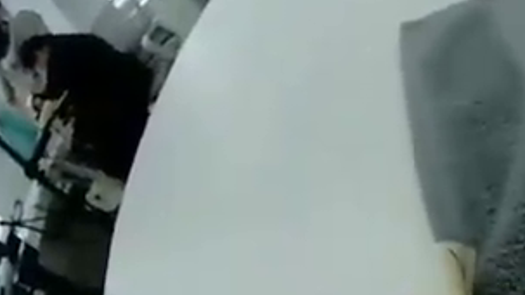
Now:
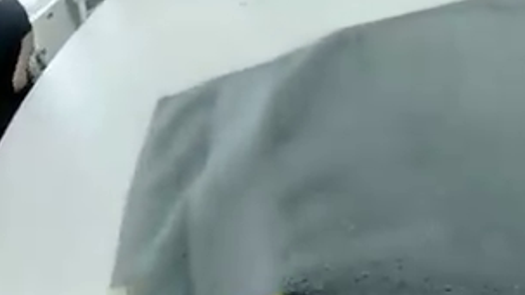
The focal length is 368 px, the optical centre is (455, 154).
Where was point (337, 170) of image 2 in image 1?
out of view
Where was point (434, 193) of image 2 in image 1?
out of view
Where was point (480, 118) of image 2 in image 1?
out of view
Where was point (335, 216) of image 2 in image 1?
out of view
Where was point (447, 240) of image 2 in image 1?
out of view
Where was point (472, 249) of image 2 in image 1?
out of view
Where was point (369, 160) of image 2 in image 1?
out of view
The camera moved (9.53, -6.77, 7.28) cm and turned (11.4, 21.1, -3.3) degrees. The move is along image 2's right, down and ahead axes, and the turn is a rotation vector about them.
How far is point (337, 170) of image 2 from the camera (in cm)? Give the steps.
Same point in image 1: out of view, so can't triangulate
Estimated depth ≈ 15.2 cm
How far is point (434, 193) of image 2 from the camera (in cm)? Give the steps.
Same point in image 1: out of view, so can't triangulate
Estimated depth ≈ 14.4 cm
